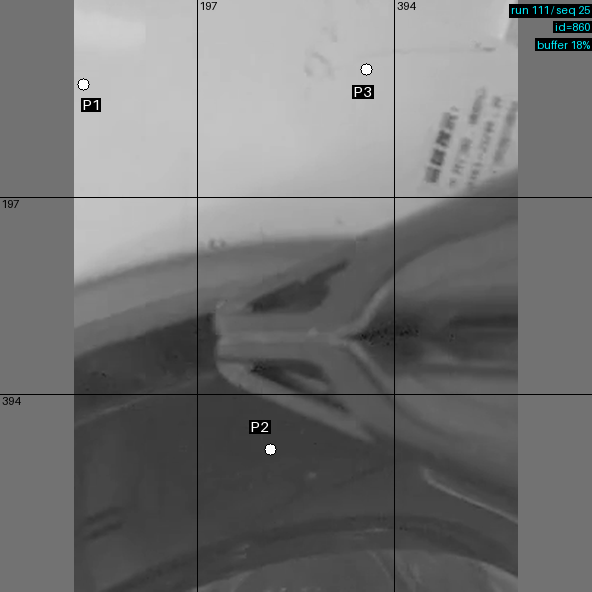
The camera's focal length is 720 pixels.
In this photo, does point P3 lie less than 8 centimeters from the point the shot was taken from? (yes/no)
no
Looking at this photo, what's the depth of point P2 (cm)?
17.5
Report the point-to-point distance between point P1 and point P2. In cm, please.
9.8
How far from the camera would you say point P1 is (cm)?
16.7
